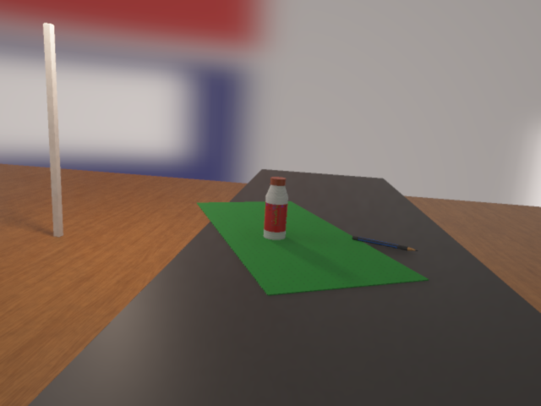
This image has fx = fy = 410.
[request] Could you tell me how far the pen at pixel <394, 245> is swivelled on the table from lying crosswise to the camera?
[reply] ~29 deg.
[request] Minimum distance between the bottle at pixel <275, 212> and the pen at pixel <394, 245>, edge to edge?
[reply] ~136 mm.
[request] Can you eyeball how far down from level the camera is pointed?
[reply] ~12 deg.
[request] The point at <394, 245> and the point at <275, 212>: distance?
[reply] ~239 mm.
